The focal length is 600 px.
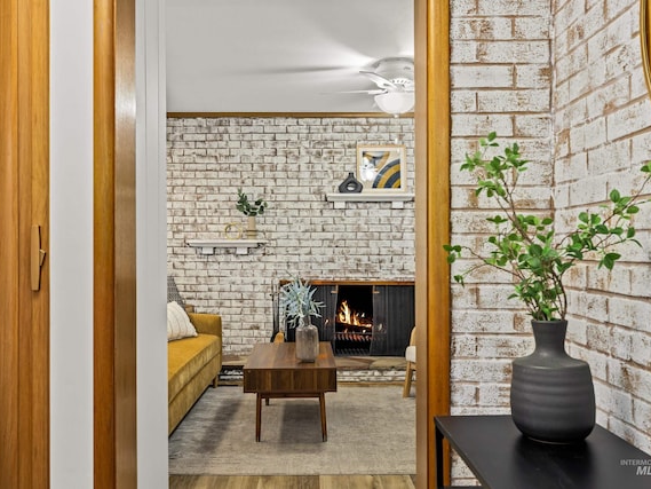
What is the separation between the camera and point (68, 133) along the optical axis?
1457 millimetres

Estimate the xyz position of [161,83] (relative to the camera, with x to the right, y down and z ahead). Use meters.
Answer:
(-0.59, -0.59, 2.18)

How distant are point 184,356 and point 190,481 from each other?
3.71ft

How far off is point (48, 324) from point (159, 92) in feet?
3.43

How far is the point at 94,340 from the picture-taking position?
1.48 meters

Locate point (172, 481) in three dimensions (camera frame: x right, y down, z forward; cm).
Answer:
(-80, 123, 312)

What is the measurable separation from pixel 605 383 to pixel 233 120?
17.3ft

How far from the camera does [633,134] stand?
125 cm

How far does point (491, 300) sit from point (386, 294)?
437cm

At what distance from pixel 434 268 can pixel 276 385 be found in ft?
7.66

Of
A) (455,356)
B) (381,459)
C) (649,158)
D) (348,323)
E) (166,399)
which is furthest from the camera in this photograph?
(348,323)

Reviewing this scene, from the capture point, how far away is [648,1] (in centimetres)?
118

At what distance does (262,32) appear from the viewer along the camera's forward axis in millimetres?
4031

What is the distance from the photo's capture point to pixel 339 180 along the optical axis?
243 inches

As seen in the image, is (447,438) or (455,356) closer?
(447,438)

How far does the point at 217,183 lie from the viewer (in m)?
6.16

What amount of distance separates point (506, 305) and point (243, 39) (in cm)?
316

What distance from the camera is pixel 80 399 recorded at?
1461 mm

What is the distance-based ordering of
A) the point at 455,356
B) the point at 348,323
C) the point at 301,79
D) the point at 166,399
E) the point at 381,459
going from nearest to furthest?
the point at 455,356
the point at 166,399
the point at 381,459
the point at 301,79
the point at 348,323

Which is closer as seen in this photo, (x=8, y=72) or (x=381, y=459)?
(x=8, y=72)

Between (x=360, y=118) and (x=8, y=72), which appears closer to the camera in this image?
(x=8, y=72)

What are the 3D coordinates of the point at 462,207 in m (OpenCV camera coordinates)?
(0.37, -0.10, 1.65)

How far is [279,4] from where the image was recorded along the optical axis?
3.60m
